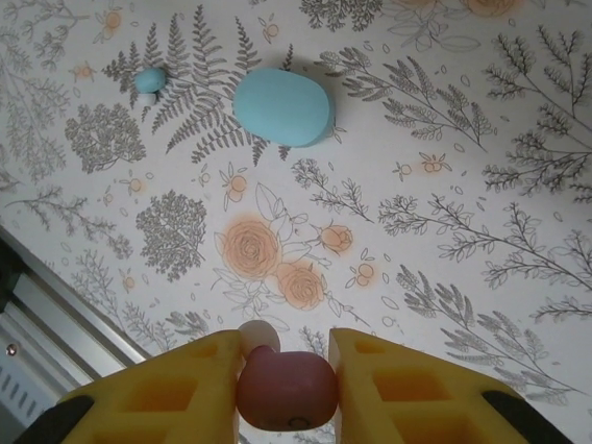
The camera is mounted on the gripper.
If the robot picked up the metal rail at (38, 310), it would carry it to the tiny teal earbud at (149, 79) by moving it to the right in the frame.
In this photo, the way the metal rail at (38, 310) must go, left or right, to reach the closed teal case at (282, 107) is right.
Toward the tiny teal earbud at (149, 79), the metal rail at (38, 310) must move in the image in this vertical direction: up.
